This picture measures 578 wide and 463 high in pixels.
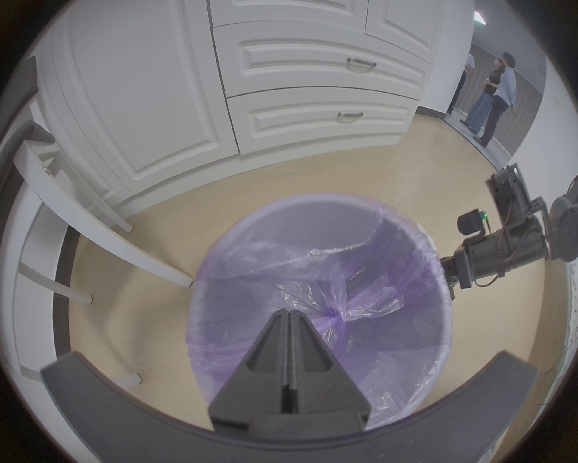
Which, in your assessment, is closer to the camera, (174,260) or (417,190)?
(174,260)

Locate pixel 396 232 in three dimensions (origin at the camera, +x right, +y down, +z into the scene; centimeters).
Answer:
(11.0, 0.0, 13.8)

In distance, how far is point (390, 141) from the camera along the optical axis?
2.026ft

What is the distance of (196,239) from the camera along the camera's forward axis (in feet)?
1.337

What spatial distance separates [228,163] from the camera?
48.0cm

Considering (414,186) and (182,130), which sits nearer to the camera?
(182,130)

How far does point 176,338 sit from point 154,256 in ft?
0.806

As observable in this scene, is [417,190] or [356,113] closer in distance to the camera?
[356,113]

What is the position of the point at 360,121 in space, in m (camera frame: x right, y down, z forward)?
(0.274, -0.418, 0.483)

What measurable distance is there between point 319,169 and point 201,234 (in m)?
0.453

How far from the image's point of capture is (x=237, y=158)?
477 mm

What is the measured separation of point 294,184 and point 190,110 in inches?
14.69

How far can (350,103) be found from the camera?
409 mm

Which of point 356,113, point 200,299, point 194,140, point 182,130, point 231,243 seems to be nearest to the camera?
point 200,299

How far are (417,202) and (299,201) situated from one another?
555 mm

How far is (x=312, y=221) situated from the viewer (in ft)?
0.534

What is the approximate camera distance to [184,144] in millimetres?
358

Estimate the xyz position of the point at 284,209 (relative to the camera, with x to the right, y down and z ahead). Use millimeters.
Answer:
(-3, -22, 155)

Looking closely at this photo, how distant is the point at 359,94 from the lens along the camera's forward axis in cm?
38.4

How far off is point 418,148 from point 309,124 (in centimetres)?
73.2

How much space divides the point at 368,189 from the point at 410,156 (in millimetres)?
441

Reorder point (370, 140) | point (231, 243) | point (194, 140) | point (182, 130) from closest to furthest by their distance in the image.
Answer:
1. point (231, 243)
2. point (182, 130)
3. point (194, 140)
4. point (370, 140)

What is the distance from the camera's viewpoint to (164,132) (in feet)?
0.987
